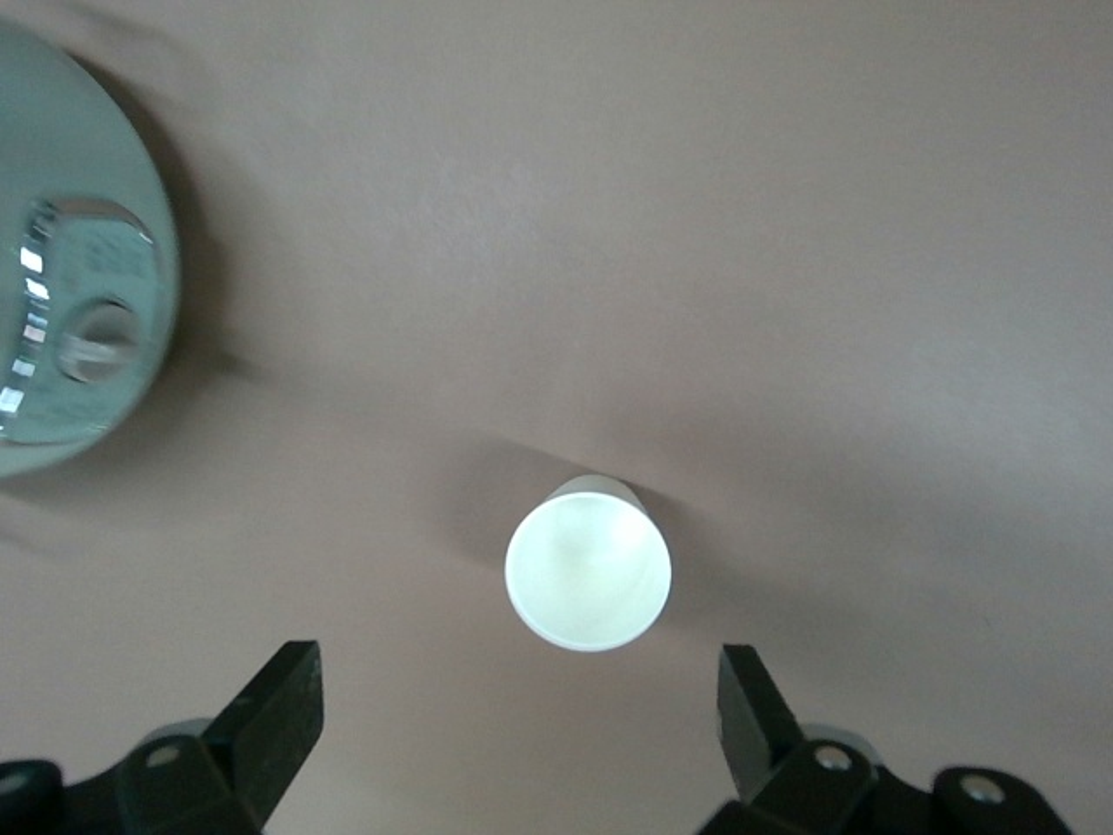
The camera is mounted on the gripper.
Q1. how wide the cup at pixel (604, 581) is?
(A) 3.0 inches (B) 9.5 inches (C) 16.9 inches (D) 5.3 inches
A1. A

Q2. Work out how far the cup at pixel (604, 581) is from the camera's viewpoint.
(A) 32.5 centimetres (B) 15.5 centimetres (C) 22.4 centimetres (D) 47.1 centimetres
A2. A

